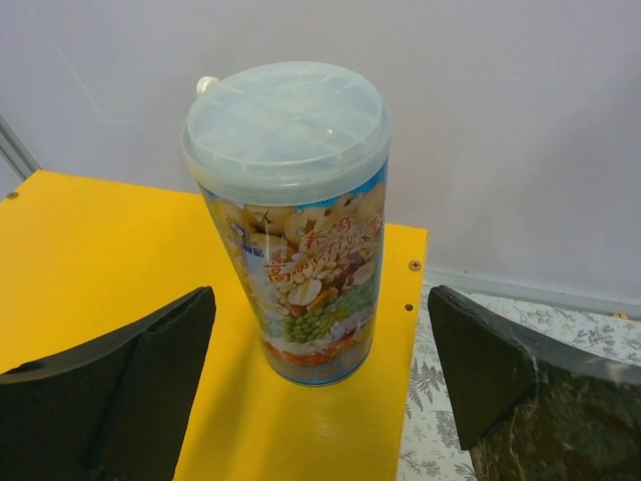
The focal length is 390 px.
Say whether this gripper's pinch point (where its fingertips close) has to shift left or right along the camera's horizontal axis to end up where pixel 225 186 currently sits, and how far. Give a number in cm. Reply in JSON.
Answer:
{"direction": "left", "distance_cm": 2.7}

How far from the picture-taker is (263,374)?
0.214 metres

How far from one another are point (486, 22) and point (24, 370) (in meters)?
0.455

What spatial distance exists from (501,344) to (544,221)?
1.784 feet

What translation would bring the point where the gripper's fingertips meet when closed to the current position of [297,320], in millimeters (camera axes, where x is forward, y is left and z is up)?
(8, 10, -12)

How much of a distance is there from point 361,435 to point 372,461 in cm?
1.3

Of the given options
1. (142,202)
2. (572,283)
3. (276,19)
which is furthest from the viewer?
(572,283)

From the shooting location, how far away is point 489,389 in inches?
3.75

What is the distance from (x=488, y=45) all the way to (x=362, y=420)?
391mm

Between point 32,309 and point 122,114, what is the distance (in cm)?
44.1

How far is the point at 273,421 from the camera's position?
0.647ft

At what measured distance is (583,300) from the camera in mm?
632

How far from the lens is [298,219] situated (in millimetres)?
115

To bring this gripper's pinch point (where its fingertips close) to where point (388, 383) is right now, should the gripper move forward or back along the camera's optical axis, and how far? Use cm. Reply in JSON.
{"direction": "forward", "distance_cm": 5.6}

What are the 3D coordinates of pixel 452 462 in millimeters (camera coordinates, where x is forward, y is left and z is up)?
(486, -160, -272)

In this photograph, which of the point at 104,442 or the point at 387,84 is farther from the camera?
the point at 387,84

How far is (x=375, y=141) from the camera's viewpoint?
0.114 m

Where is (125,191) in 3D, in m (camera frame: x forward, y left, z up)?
(0.316, 0.161, 0.043)

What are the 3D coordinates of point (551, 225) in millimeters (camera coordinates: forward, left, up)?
(557, -325, 27)

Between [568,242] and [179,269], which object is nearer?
[179,269]

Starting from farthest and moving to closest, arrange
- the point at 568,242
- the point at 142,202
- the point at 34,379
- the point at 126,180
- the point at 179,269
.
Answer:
1. the point at 126,180
2. the point at 568,242
3. the point at 142,202
4. the point at 179,269
5. the point at 34,379

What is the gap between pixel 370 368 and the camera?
0.693ft

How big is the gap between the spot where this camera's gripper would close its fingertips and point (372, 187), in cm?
4.9

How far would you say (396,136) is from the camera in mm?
510

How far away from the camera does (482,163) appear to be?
50.9 cm

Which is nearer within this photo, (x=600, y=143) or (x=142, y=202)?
(x=142, y=202)

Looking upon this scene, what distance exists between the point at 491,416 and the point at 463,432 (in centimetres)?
2.5
